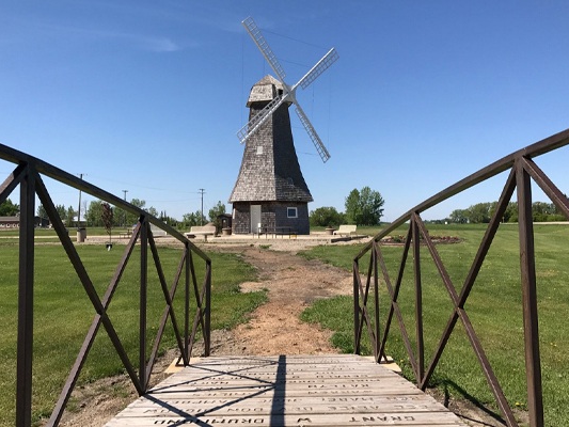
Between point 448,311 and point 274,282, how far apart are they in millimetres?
5408

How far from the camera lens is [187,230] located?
54.8m

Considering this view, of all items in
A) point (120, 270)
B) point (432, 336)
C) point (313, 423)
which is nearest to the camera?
point (313, 423)

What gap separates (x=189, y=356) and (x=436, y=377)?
2799 millimetres

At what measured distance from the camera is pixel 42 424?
3579mm

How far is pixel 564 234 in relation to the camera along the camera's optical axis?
26.8 m

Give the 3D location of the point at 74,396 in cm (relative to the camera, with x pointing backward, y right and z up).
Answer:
(-419, -220, -192)

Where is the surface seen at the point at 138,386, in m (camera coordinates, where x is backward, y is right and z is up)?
(-2.89, -1.06, -1.25)

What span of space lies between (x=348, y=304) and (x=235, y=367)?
4905mm

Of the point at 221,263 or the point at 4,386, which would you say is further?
the point at 221,263

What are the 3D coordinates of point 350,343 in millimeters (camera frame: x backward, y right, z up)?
(-6112, 1017, -1994)

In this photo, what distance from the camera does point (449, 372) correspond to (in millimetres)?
4681

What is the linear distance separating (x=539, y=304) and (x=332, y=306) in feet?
14.4

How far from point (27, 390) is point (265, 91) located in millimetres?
30261

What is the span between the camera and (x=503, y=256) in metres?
16.0

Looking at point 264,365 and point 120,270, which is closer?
point 120,270

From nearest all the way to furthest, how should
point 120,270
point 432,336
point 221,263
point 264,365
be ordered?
point 120,270, point 264,365, point 432,336, point 221,263

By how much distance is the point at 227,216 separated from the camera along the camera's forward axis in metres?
38.1

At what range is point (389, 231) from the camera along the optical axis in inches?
148

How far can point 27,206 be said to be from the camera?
162 centimetres

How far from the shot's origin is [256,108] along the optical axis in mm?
30552

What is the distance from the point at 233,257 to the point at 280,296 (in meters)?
8.50

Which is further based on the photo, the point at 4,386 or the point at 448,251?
the point at 448,251
